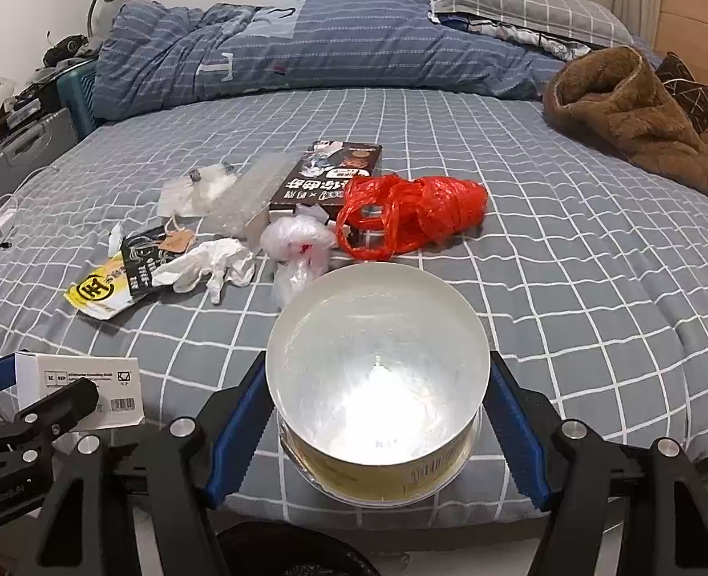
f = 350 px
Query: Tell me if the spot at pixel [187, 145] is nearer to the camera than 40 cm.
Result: no
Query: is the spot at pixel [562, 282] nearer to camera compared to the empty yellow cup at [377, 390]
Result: no
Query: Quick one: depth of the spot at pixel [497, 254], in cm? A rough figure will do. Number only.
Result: 32
